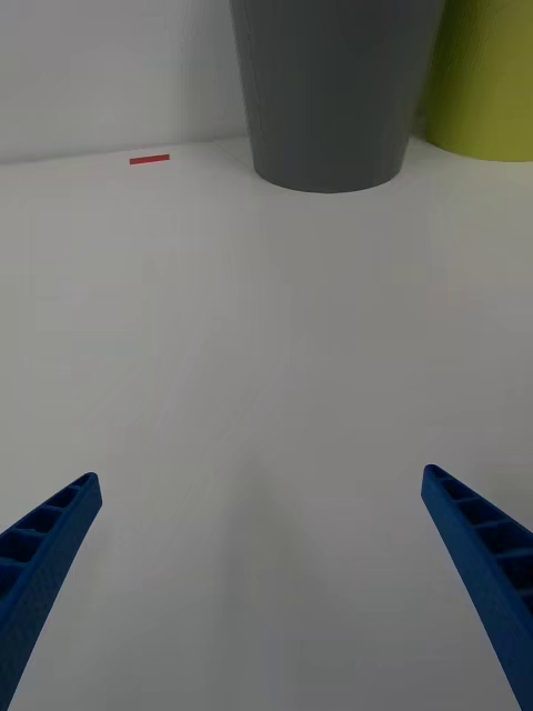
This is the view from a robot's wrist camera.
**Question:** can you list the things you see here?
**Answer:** two bins or pots, a small strip, gripper fingers

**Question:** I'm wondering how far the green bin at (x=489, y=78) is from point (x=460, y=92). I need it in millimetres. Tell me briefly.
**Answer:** About 31 mm, straight-line.

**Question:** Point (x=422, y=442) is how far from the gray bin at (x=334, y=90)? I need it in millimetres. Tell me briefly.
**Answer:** Estimated: 295 mm.

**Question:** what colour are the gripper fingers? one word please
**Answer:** blue

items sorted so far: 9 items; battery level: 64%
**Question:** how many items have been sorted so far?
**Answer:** 9 items

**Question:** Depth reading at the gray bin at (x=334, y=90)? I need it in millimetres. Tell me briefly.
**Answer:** Depth: 350 mm.

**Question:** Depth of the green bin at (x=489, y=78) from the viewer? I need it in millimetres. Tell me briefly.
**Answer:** Roughly 408 mm from the viewpoint.

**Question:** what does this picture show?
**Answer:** a white surface with two bins or pots at the back, a small strip near the wall, and the two fingers of a gripper in front.

